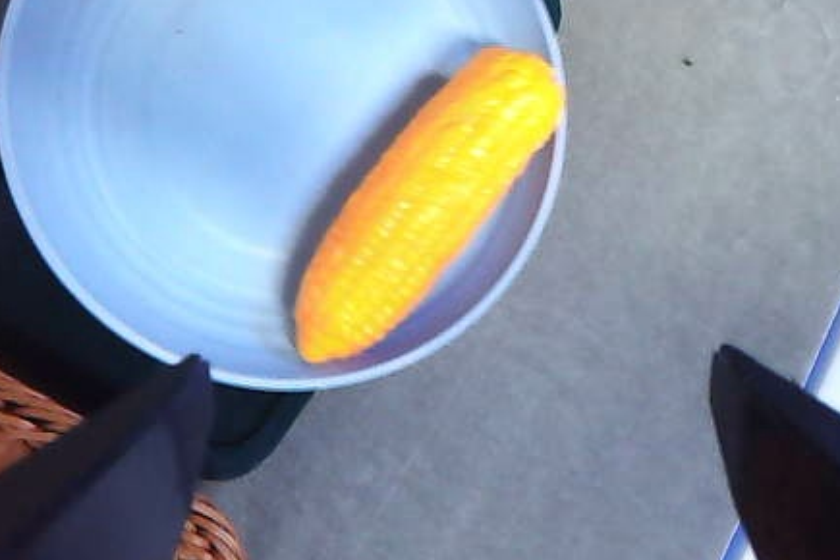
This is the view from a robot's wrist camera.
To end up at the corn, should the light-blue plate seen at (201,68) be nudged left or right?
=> Right
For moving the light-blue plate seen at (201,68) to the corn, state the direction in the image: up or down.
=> Down
